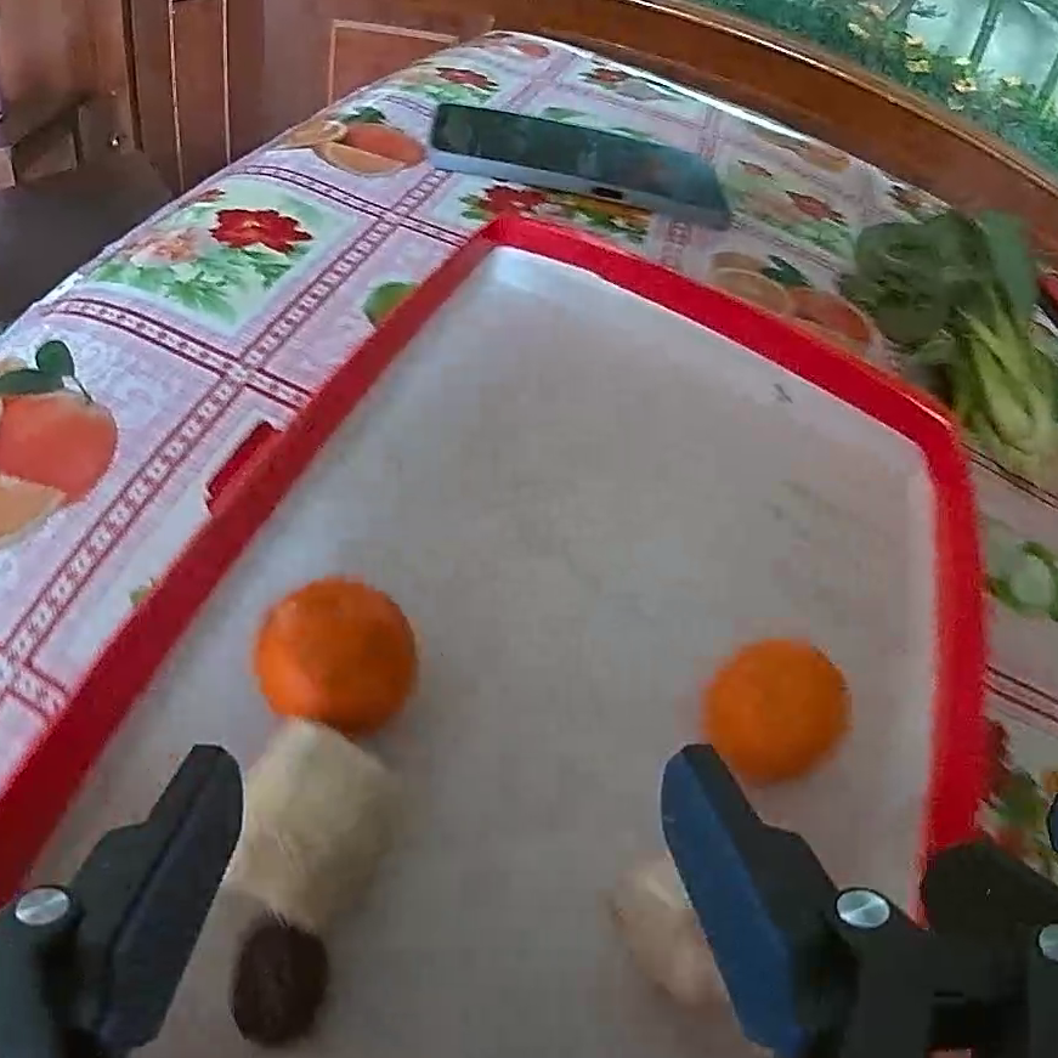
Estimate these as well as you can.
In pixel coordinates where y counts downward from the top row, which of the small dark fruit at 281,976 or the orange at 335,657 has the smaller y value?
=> The orange.
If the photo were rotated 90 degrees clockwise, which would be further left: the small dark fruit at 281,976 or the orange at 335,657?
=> The small dark fruit.
